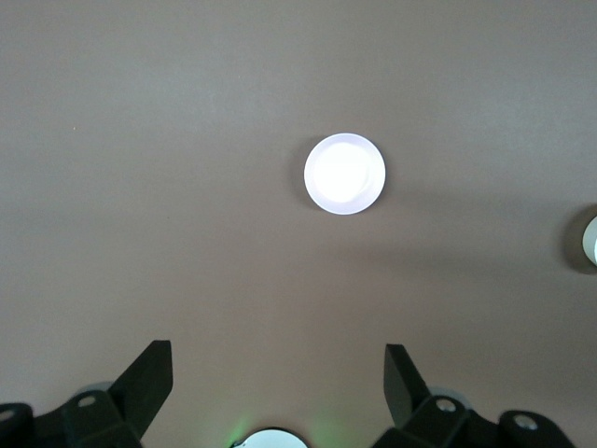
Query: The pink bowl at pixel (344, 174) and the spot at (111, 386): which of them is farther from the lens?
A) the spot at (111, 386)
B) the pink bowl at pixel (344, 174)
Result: B)
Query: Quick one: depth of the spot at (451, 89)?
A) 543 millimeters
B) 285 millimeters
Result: A)
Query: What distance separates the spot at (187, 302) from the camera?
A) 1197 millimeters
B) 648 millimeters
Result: B)
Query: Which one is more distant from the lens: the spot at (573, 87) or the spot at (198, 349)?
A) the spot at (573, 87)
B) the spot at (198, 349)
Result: B)
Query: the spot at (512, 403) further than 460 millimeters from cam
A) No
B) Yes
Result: B)
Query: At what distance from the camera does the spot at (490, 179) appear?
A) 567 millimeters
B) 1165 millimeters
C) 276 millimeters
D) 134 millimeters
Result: A)
